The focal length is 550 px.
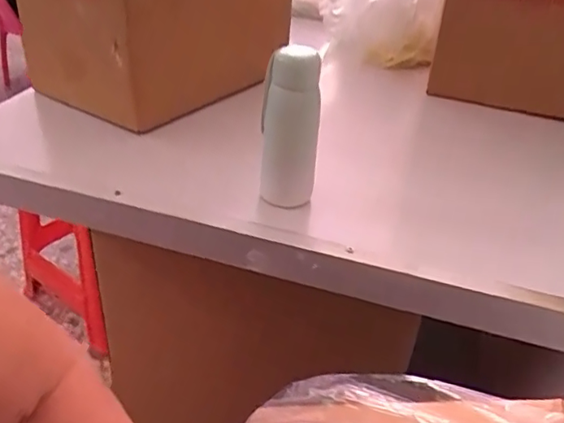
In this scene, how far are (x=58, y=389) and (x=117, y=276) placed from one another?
542 millimetres

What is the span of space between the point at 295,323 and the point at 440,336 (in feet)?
0.590

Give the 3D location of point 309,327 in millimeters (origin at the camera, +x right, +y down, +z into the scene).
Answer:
(34, 147, 696)

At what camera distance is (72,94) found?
0.809m

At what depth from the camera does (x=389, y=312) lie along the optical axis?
61.5cm

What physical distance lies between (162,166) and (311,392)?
18.90 inches

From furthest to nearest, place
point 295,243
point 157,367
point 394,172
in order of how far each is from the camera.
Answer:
point 394,172
point 157,367
point 295,243

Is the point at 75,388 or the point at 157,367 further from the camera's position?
the point at 157,367

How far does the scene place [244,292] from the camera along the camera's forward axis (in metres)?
0.722

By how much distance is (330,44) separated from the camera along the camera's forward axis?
1109 millimetres

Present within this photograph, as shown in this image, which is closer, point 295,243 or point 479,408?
point 479,408

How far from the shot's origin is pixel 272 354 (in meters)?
0.754

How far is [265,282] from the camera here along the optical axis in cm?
68.2

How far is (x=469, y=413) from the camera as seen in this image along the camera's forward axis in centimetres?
34.6

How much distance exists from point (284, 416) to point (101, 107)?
1.781 feet

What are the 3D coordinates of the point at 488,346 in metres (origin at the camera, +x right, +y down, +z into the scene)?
(0.225, 0.146, 0.597)

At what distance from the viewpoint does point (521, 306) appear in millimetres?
554

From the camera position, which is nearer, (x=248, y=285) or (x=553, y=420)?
(x=553, y=420)

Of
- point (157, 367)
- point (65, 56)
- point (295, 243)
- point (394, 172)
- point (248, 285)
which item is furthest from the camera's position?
point (394, 172)

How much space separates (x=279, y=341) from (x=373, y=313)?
163 mm

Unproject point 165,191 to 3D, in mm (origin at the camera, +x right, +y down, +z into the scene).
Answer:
(-169, -29, 797)

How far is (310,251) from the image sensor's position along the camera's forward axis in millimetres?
596

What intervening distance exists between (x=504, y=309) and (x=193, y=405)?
1.689ft
